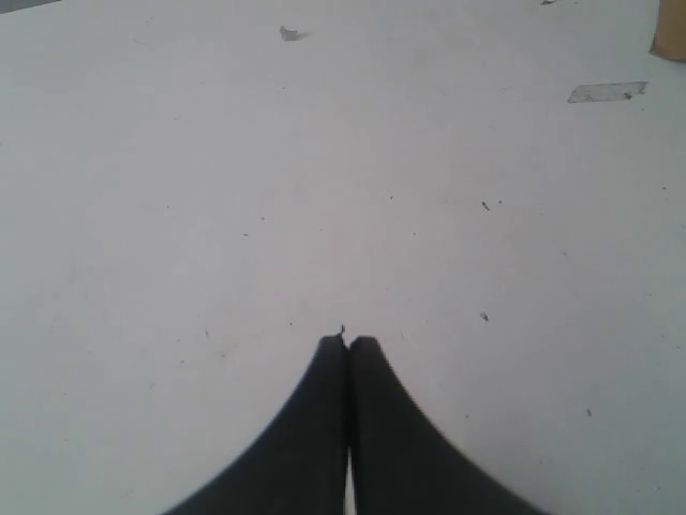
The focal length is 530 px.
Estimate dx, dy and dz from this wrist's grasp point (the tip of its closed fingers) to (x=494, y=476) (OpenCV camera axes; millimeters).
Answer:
(57, 61, 84)

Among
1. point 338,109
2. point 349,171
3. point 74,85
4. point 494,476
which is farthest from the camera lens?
point 74,85

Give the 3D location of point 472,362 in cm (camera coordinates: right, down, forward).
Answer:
(5.9, 5.8, 23.8)

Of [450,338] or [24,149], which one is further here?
[24,149]

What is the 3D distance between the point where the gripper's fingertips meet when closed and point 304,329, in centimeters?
14.5

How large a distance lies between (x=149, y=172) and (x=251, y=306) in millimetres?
152

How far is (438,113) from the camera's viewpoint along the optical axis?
1.228 ft

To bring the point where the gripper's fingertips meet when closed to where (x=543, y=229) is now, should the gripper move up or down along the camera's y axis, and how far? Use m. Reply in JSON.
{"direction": "up", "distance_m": 0.034}

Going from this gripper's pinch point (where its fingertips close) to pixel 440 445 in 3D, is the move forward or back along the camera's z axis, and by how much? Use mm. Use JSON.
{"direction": "back", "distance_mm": 44}

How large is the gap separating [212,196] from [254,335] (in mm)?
116

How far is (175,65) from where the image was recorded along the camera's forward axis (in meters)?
0.476

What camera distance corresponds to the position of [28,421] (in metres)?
0.247

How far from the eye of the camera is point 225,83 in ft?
1.459

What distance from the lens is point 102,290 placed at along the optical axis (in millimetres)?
298

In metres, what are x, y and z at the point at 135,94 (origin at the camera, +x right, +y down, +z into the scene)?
(-0.174, -0.117, 0.449)

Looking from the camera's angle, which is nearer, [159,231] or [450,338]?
[450,338]

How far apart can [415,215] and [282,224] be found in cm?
7.9

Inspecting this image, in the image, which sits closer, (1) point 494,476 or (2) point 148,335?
(1) point 494,476

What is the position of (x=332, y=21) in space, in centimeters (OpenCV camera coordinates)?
(-0.8, -19.7, 49.5)

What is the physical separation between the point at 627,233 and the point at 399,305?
0.126m

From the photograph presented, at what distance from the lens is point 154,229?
1.078 feet

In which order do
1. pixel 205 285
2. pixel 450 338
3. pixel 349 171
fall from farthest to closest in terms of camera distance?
pixel 349 171, pixel 205 285, pixel 450 338

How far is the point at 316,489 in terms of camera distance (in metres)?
0.064

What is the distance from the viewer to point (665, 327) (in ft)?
0.781

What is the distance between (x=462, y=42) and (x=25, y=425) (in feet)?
1.303

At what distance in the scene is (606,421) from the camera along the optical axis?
0.698 ft

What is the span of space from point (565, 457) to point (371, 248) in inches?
5.39
